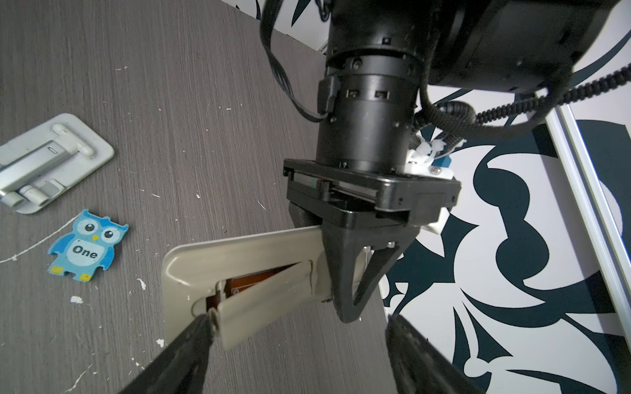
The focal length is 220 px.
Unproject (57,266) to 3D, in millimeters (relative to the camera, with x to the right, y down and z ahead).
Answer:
(-259, 67, 234)

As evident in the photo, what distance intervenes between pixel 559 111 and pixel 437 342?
512mm

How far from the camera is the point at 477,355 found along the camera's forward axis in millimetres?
491

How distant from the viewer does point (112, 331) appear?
0.862 ft

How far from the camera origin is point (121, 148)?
1.014ft

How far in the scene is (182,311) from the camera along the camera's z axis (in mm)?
103

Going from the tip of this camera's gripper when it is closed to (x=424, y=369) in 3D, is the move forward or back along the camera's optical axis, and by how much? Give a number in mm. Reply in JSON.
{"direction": "back", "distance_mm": 27}

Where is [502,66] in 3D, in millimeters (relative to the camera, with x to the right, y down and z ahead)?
(104, -64, 114)

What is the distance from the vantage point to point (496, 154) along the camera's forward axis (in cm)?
45.7

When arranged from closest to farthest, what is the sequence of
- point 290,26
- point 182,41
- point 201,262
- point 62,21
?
point 201,262
point 62,21
point 182,41
point 290,26

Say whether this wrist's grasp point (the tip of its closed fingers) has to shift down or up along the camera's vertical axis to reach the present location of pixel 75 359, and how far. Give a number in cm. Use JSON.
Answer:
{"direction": "down", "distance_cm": 11.4}

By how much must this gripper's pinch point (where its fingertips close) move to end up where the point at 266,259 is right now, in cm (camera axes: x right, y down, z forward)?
(-1.8, -2.0, 2.5)

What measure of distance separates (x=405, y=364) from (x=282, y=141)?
46.6cm

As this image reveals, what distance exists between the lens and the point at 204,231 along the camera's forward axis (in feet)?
1.163

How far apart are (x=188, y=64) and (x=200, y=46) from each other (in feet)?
0.177

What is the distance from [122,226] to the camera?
0.286 meters

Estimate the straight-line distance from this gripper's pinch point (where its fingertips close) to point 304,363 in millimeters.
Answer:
400

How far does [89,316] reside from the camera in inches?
9.99

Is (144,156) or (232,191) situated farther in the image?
(232,191)

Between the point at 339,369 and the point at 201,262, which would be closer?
the point at 201,262

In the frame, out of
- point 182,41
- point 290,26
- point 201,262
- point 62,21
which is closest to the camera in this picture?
point 201,262

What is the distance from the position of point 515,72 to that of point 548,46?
13 mm

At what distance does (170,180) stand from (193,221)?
0.068 meters

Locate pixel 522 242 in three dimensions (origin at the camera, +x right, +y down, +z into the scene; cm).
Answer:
(43.5, 8.0, 43.2)

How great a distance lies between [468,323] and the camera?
501mm

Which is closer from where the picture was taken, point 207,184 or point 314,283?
point 314,283

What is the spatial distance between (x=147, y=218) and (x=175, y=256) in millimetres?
260
